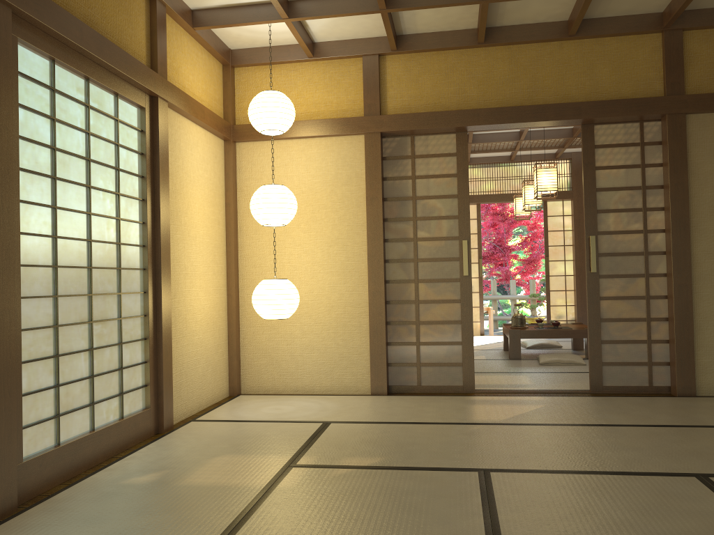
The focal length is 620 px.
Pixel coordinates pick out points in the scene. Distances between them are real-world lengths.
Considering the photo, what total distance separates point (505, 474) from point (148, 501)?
5.49 feet

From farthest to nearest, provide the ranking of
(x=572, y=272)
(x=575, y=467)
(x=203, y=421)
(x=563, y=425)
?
(x=572, y=272)
(x=203, y=421)
(x=563, y=425)
(x=575, y=467)

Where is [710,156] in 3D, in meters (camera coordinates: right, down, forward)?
(2.79, -0.88, 4.88)

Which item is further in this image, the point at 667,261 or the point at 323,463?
the point at 667,261

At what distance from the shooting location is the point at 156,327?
161 inches

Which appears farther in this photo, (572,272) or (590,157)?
(572,272)

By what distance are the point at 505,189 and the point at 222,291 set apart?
6.42 meters

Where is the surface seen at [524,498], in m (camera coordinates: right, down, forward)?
(0.73, 1.00, 2.68)

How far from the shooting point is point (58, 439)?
10.1 ft

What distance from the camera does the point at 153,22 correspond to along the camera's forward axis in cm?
413

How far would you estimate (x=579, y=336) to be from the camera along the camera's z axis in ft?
23.3

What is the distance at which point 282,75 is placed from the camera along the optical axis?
17.9ft

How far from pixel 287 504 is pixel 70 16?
2.62m

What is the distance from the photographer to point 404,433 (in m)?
3.86

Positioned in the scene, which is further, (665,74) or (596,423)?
(665,74)

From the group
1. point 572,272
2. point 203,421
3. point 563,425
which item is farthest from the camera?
point 572,272

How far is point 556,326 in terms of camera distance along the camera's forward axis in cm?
737

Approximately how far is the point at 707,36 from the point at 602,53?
2.63 feet

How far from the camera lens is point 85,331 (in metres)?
3.35

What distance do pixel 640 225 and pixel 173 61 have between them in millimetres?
3876

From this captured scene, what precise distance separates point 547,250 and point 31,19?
348 inches

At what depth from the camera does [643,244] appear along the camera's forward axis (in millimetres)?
5070

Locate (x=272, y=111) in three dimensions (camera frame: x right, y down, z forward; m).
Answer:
(-0.63, -1.15, 4.58)
